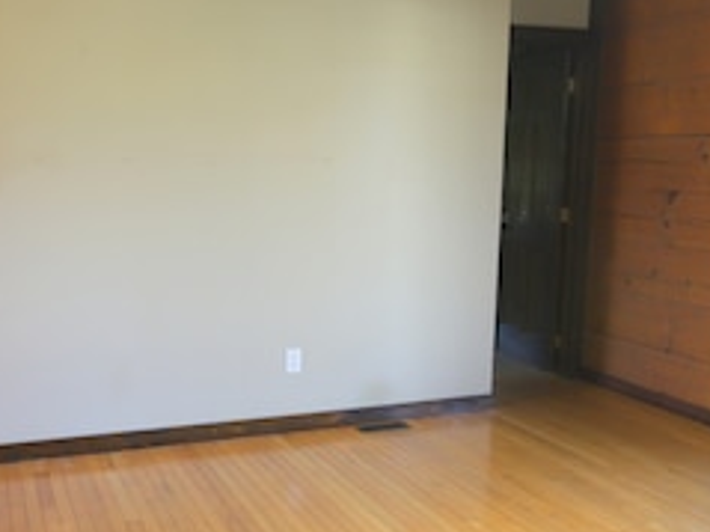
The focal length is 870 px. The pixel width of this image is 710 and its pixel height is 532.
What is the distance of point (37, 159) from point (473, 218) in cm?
229

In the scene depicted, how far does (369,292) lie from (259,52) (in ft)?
4.37

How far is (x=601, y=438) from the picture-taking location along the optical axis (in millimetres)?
4477

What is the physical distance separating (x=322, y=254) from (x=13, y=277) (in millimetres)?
1493

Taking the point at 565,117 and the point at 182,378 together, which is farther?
the point at 565,117

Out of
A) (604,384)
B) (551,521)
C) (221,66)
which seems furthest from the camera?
(604,384)

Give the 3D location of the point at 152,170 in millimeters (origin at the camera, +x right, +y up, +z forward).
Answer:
(-948, 434, 4153)

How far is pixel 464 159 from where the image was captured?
483cm

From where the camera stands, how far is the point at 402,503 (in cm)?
359

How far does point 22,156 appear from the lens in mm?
3934

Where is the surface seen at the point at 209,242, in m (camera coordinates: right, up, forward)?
(-0.71, 0.10, 4.29)

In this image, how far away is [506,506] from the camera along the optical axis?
3.55 m

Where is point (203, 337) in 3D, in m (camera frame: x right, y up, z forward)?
(-0.75, -0.37, 4.32)

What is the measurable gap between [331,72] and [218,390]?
170cm

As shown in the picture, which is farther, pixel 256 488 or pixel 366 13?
pixel 366 13

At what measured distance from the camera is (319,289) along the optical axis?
4.53m

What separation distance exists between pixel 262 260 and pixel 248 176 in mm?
417

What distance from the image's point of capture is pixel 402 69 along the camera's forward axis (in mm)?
4636

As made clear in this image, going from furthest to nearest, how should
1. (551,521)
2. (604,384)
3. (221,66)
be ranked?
(604,384) > (221,66) > (551,521)

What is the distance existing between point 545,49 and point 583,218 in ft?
3.78

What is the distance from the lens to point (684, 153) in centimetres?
489

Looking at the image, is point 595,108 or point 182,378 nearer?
point 182,378

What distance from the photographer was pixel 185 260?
4249mm
